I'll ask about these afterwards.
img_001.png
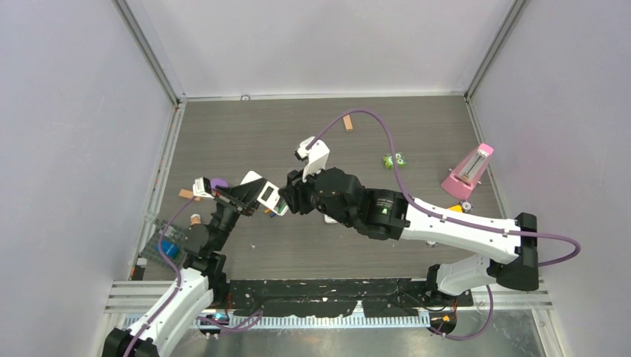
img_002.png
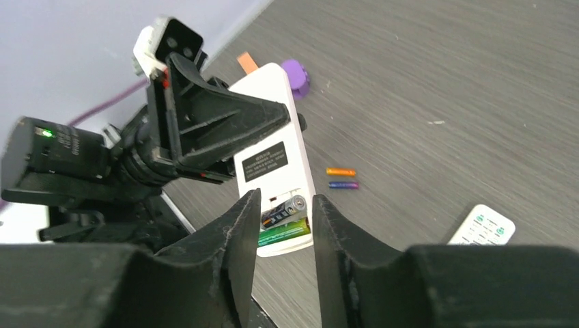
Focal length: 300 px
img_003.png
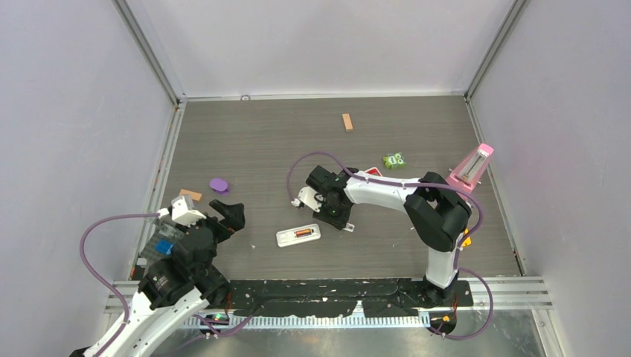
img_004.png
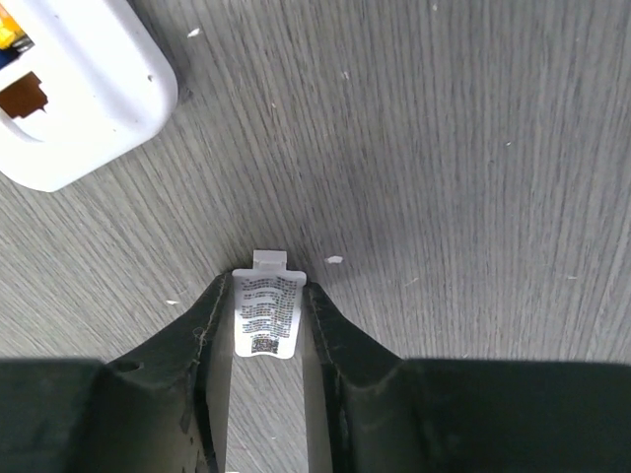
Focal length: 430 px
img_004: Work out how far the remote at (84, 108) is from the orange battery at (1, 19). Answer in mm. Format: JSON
{"value_mm": 20}
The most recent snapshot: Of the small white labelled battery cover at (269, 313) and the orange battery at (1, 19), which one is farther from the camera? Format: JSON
{"value": "small white labelled battery cover"}
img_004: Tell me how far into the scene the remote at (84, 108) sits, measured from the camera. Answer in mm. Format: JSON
{"value_mm": 84}
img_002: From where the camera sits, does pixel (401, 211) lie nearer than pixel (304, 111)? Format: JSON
{"value": true}
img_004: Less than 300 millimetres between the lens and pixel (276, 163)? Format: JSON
{"value": true}
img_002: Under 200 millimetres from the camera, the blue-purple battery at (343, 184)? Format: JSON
{"value": false}
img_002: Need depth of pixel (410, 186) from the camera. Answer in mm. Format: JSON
{"value_mm": 421}
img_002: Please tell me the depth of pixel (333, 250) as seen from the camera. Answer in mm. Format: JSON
{"value_mm": 76}
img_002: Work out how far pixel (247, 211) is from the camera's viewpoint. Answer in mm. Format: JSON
{"value_mm": 113}
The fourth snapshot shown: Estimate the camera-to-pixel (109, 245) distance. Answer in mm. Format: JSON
{"value_mm": 135}
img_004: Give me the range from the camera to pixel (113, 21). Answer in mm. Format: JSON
{"value_mm": 79}
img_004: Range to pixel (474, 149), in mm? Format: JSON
{"value_mm": 121}
